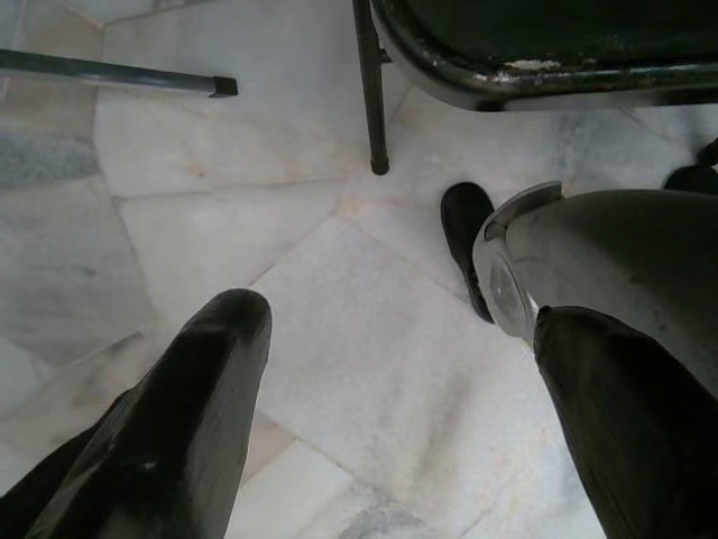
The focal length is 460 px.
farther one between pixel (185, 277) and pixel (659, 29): Pixel (185, 277).
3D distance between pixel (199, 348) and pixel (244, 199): 60 centimetres.
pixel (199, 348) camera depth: 7 centimetres.
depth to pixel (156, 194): 65 centimetres.
